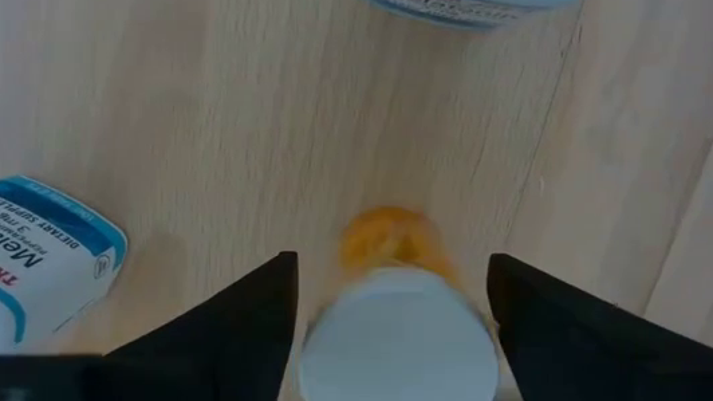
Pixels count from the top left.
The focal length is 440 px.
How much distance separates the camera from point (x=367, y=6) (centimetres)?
13.5 centimetres.

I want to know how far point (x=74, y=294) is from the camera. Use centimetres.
13.7 centimetres.

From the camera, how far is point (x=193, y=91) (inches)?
5.7 inches.

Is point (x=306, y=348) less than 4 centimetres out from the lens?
No.

